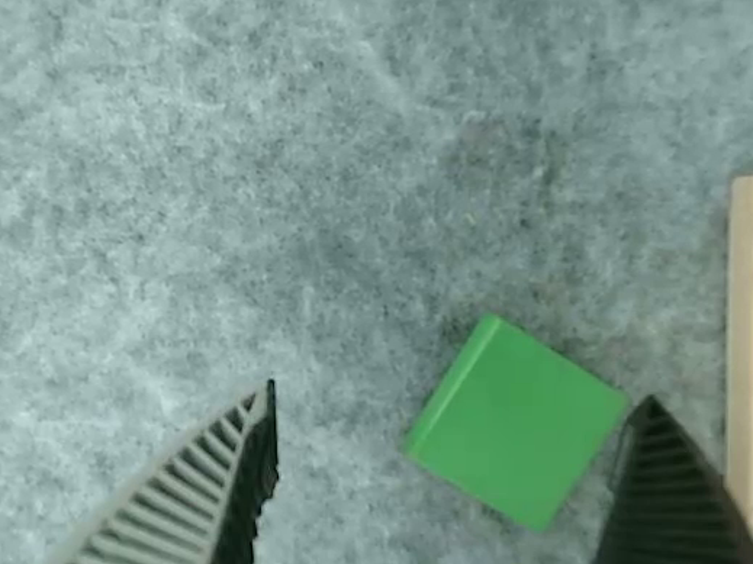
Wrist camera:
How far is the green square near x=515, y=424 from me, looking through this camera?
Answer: 13.1 cm.
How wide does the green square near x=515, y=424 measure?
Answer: Roughly 3.4 cm.
